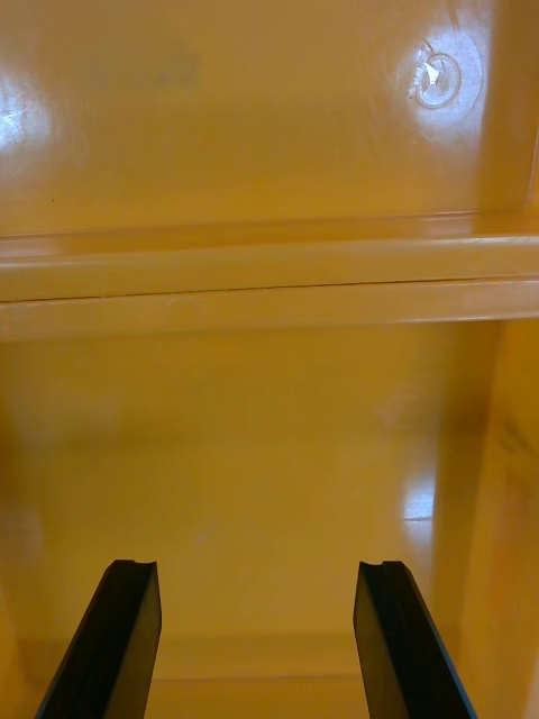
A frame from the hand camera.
How far does the point at (285, 519) sit from the yellow bin @ (270, 134)? Report lengths in inches. Answer: Approx. 8 in
How far does the point at (420, 215) sit from the point at (447, 345)? Report lengths in inches. Answer: Approx. 3 in
How far does the point at (48, 256) sit from the point at (416, 528)? Report lengths in inches. Answer: Approx. 10 in
How far does the point at (440, 445) sit from the point at (447, 408)? Report lengths in inches. Answer: Approx. 1 in
Give the depth of the yellow bin @ (270, 134) relative to the camera. Report lengths in inches. Answer: Approx. 8 in
How much distance separates the camera from the point at (447, 345)? Report lengths in inches. Answer: Approx. 9 in
the depth at the point at (420, 215)? Report lengths in inches. Answer: Approx. 8 in
